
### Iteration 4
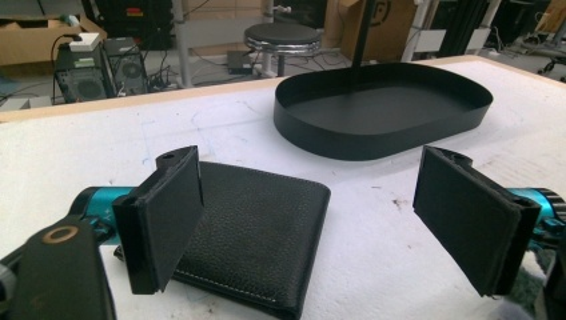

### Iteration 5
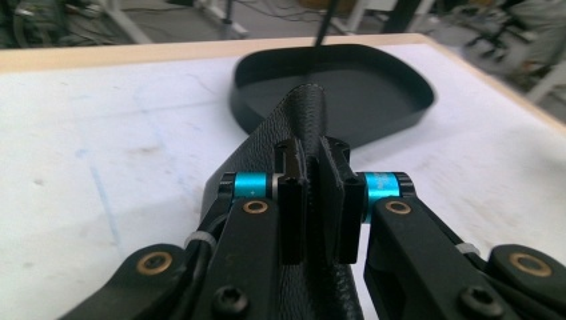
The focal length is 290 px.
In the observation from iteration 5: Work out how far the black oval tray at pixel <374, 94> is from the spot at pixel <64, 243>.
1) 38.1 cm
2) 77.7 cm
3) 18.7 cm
1)
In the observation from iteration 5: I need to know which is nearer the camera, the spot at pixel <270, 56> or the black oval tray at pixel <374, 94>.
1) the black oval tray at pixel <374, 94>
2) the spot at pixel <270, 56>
2)
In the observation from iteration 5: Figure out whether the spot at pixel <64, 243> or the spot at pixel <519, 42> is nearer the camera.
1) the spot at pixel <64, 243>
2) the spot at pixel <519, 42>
1)
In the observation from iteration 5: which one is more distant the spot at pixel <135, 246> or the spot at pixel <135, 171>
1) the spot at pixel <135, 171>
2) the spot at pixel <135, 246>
1)
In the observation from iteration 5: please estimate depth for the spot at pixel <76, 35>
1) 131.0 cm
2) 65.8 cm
1)
